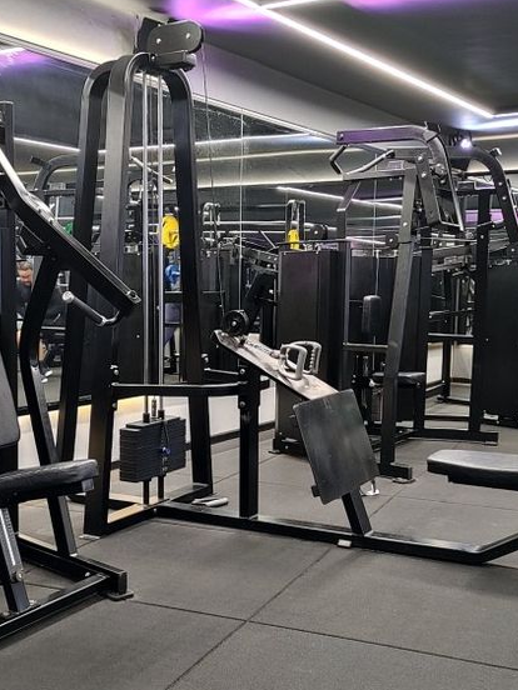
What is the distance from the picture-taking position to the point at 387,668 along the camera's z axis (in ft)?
8.76

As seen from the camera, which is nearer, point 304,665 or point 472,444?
point 304,665

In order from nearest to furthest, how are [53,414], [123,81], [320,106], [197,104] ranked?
1. [123,81]
2. [53,414]
3. [197,104]
4. [320,106]

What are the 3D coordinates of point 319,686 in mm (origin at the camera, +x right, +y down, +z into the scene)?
(178, 1005, 2535)

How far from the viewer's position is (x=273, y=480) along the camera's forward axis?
214 inches

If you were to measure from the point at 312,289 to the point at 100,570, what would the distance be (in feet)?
10.2

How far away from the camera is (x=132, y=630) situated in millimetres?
2938

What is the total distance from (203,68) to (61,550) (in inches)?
145

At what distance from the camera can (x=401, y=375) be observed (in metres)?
5.69

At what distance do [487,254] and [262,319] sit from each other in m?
1.74

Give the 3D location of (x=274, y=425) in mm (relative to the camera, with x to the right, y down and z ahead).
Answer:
(123, 644, 6968)

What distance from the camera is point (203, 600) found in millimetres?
3244

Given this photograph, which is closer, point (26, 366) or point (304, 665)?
point (304, 665)

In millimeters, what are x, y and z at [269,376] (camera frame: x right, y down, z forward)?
(49, 153, 4131)

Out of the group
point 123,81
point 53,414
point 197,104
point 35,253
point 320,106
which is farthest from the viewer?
point 320,106

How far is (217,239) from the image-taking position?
665 centimetres

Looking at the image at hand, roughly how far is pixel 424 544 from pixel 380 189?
590 centimetres

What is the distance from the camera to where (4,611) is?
306 cm

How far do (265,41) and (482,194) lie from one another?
1.92 m

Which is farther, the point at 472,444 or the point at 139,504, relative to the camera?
the point at 472,444

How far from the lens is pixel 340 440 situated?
387 centimetres

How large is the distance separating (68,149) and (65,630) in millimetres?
3271

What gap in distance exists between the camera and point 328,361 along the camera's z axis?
19.5 feet
